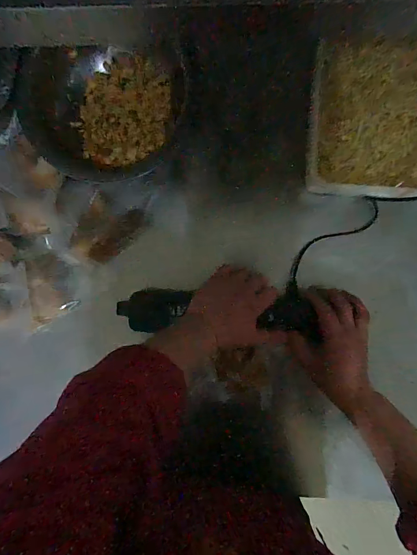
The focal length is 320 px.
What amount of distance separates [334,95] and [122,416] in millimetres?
509

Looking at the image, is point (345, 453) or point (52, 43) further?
point (345, 453)

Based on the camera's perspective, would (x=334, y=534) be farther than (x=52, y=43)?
Yes

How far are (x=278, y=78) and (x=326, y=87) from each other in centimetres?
7.0

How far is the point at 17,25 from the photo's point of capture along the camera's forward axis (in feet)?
1.417

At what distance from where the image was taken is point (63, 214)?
1.660 feet

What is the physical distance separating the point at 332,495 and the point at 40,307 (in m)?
0.596

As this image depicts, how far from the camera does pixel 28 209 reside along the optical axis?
19.04 inches

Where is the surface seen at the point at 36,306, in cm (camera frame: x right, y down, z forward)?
(-28.5, 4.7, 53.1)

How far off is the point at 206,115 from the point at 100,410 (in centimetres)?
44.1

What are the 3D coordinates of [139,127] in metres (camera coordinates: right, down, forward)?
(-0.108, -0.236, 0.503)

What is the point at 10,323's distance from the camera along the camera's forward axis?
0.542 metres

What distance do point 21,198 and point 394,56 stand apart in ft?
1.910

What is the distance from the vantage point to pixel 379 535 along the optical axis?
0.507m

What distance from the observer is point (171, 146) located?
50.9 cm

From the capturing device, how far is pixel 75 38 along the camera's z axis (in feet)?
1.573

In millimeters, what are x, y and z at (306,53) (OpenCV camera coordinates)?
(135, -309, 441)

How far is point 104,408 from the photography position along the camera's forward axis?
12.78 inches

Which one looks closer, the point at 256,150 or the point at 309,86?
the point at 309,86

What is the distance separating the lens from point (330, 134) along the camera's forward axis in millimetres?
478

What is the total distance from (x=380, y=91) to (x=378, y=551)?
27.59 inches
